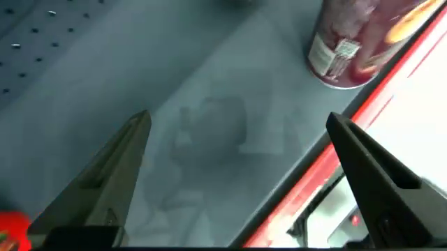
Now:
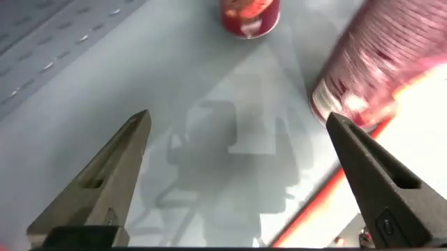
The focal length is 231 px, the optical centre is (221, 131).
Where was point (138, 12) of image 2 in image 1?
out of view
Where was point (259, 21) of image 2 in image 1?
out of view
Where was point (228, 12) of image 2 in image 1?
out of view
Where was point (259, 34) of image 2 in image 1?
out of view
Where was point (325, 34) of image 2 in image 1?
out of view
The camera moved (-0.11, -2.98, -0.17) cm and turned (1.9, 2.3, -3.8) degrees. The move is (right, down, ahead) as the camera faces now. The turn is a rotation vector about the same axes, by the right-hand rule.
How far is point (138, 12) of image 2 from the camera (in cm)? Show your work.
Match in image 1: out of view, so can't triangulate
Depth ≈ 29.1 cm
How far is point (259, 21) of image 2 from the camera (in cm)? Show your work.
Match in image 1: out of view, so can't triangulate
Depth ≈ 23.5 cm
